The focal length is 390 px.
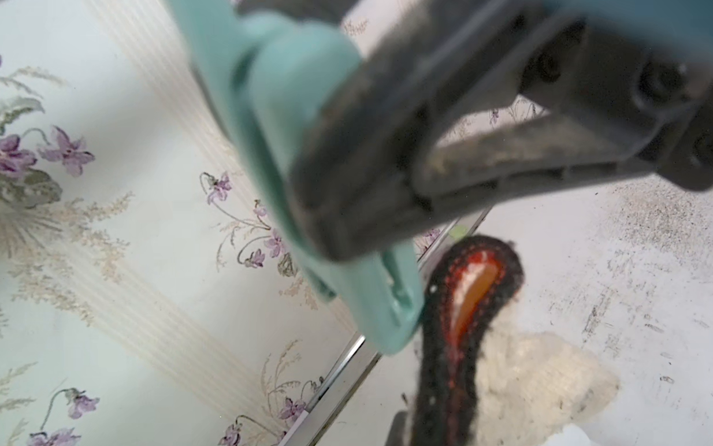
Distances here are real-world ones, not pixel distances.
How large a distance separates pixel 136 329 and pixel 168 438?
0.09m

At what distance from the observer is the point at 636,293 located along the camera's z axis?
300mm

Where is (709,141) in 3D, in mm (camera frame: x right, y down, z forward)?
(71, -15, 66)

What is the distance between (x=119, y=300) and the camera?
11.79 inches

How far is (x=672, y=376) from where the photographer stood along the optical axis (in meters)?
0.25

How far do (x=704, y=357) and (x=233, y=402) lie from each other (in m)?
0.38

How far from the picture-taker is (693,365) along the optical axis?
0.25 m

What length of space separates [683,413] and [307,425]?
31.6 centimetres

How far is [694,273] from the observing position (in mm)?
288

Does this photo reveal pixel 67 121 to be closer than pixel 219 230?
Yes

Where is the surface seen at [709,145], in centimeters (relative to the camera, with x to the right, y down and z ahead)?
(7.1, -1.5, 6.7)

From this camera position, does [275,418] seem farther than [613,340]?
Yes

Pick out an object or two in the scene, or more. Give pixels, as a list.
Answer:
- dirty beige glove [537,383]

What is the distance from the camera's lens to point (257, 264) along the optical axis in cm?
35.5

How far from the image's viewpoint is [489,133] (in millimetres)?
59

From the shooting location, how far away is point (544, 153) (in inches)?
2.30

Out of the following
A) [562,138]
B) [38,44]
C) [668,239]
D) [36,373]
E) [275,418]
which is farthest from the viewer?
[275,418]

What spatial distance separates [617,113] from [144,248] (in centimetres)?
30.5
